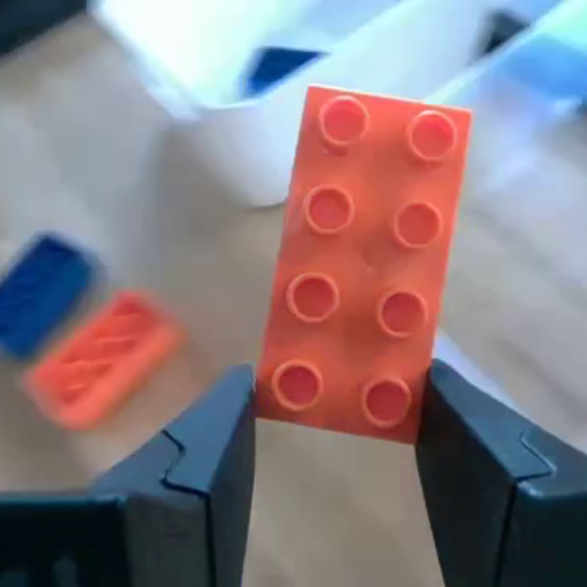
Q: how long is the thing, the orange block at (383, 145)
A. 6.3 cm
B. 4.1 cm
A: A
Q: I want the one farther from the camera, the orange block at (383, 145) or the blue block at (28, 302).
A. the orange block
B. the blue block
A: B
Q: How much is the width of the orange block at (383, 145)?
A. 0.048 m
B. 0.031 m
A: B
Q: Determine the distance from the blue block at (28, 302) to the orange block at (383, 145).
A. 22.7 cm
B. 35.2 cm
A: A
